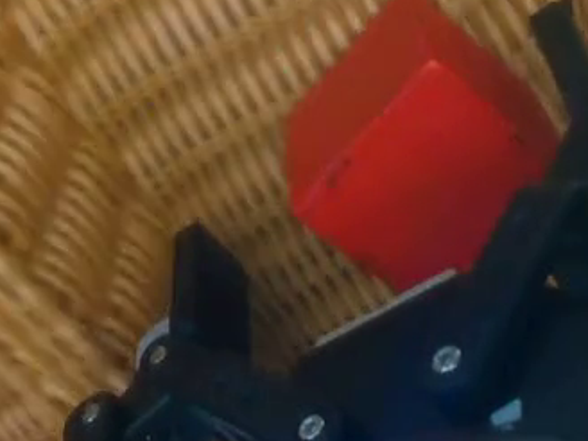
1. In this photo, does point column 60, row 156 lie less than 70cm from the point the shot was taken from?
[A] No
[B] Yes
B
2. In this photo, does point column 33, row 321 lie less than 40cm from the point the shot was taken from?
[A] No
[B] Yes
B
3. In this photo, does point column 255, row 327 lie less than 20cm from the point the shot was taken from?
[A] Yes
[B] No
B
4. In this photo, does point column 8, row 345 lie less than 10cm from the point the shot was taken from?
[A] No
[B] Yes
A
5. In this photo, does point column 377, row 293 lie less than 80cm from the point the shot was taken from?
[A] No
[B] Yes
B
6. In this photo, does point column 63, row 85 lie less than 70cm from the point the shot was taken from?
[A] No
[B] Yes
B
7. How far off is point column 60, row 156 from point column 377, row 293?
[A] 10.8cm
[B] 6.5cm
A
